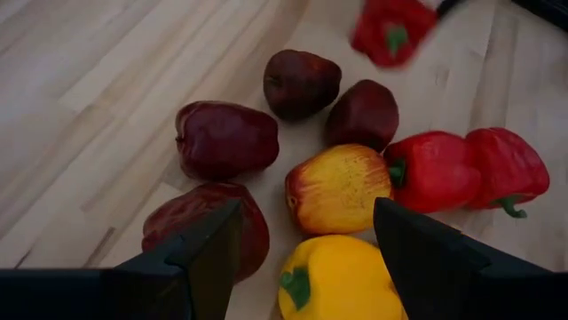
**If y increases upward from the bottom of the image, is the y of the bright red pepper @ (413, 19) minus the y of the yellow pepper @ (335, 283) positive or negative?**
positive

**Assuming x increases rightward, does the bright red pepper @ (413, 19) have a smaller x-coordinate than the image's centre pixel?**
no

